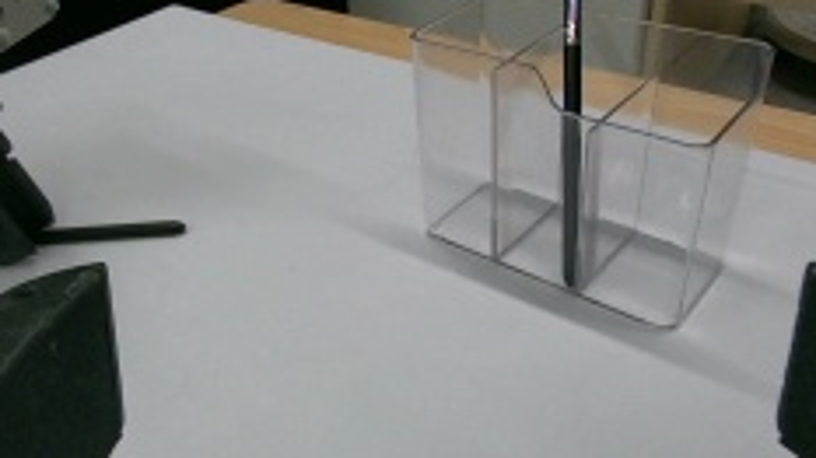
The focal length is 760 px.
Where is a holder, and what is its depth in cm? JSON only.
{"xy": [688, 152], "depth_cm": 25.8}
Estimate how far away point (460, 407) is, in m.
0.28
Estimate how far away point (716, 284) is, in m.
0.33
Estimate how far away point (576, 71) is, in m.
0.32
